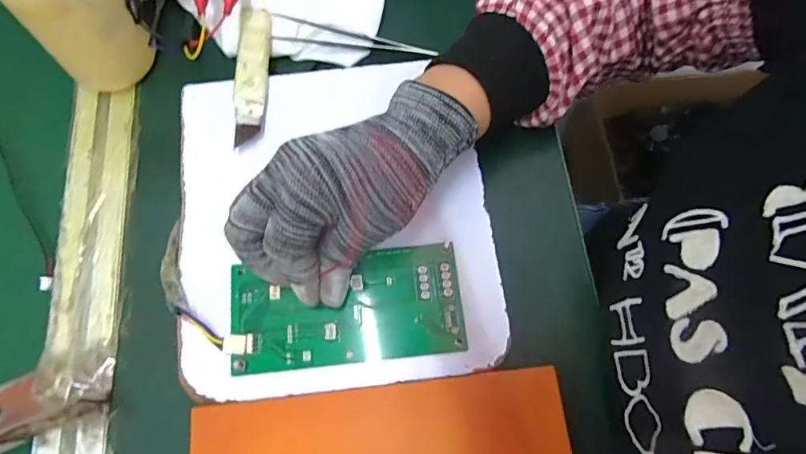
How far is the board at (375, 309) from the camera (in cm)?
28.4
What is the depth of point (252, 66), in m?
0.333
